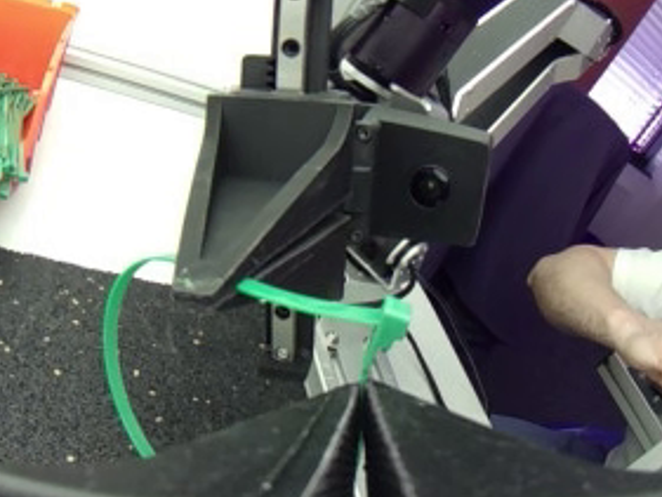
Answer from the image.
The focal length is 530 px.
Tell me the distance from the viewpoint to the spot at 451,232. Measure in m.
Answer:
about 0.207 m
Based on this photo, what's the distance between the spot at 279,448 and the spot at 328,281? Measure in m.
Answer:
about 0.120 m
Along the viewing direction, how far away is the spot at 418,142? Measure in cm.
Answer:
about 19.9 cm
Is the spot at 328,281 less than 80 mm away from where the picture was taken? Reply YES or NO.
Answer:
NO
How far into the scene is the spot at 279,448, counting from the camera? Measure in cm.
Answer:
about 6.1 cm
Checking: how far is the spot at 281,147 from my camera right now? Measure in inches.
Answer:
about 6.7 in
